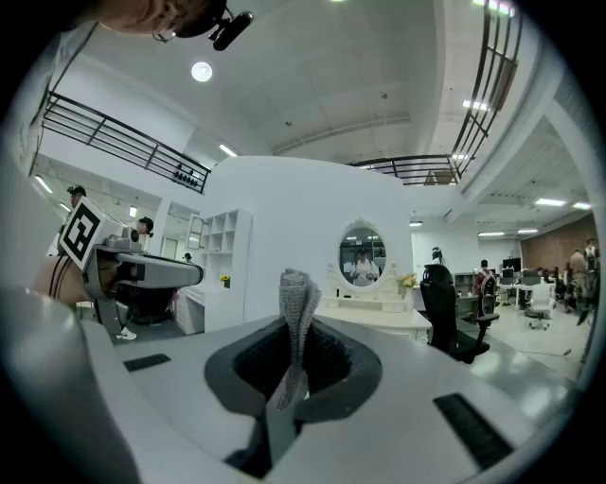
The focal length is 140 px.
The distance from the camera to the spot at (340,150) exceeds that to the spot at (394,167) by 1.96 metres.
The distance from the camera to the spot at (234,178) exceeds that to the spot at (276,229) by 0.73 metres.
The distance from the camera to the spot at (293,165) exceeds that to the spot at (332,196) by 0.37 metres.
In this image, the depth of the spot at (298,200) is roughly 1.75 metres.
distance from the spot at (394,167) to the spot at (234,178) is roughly 3.66 metres
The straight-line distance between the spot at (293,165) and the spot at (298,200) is 0.63 metres.
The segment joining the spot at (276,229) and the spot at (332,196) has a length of 0.81 metres.
